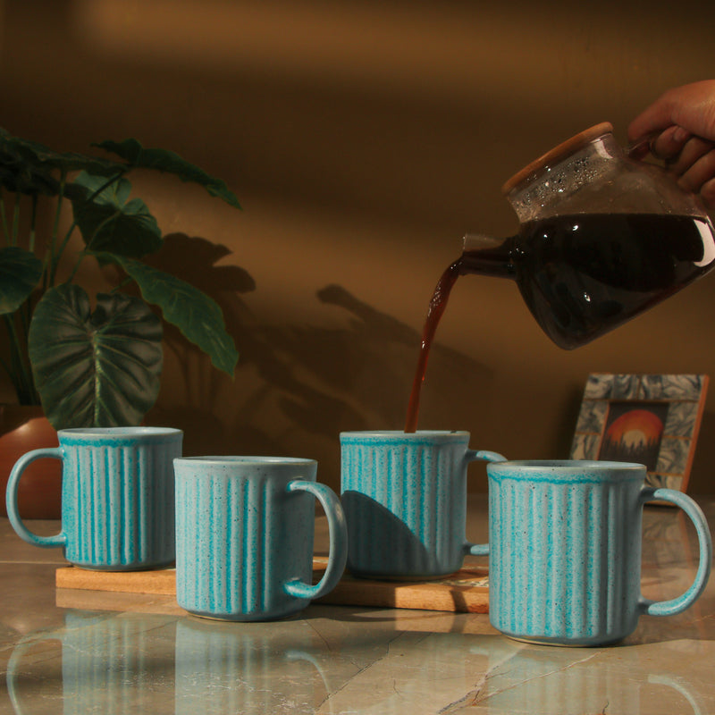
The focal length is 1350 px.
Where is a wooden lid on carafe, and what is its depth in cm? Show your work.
Location: (558, 154)
Opposite edges: (501, 188), (609, 122)
Apparent size = sqrt((609 - 501)^2 + (188 - 122)^2) = 127 px
True size ≈ 8.0 cm
Depth = focal length * true size / apparent size = 1350 * 8.0 / 127 = 85.0 cm
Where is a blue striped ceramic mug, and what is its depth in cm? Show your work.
Location: (110, 497)
Opposite edges: (21, 536), (180, 456)
Apparent size = sqrt((180 - 21)^2 + (536 - 456)^2) = 178 px
True size ≈ 12.0 cm
Depth = focal length * true size / apparent size = 1350 * 12.0 / 178 = 91.0 cm
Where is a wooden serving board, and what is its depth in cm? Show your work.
Location: (345, 593)
Opposite edges: (55, 578), (488, 593)
Apparent size = sqrt((488 - 55)^2 + (593 - 578)^2) = 433 px
True size ≈ 28.1 cm
Depth = focal length * true size / apparent size = 1350 * 28.1 / 433 = 87.6 cm
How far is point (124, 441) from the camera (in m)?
0.90
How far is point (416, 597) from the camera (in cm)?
86.4
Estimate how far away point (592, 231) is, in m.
0.84
